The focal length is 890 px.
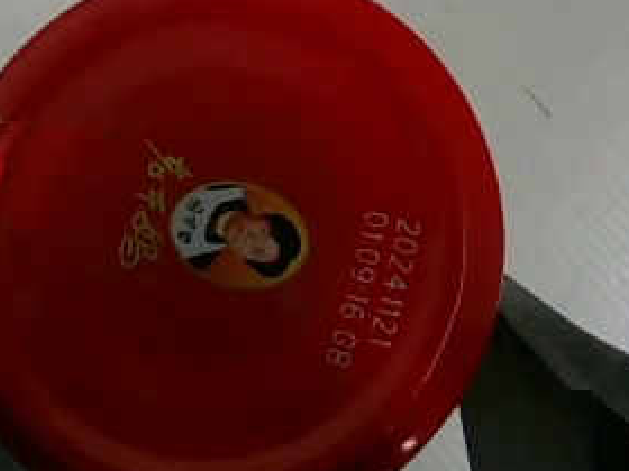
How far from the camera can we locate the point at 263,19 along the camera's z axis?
0.322 ft

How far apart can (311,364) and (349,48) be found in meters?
0.035

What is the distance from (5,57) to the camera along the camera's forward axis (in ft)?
0.827

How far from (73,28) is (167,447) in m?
0.048

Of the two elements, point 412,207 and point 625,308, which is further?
point 625,308

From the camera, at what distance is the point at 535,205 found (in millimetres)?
224

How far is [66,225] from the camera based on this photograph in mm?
100

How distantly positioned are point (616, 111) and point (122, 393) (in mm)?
165

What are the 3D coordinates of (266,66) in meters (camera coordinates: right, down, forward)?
(-0.005, -0.019, 0.098)

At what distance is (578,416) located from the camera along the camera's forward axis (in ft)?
0.276

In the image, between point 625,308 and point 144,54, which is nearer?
point 144,54

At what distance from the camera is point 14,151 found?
9.9cm

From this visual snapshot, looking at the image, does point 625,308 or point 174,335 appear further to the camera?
point 625,308

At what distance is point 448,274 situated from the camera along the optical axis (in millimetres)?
92

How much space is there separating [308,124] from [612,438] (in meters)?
0.044

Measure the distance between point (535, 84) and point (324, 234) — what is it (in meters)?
0.147

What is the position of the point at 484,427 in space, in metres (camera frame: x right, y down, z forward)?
(0.022, 0.025, 0.118)

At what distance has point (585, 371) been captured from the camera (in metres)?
0.097

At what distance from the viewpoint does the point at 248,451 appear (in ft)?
0.311

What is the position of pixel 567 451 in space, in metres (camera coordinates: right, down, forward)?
(0.023, 0.020, 0.085)
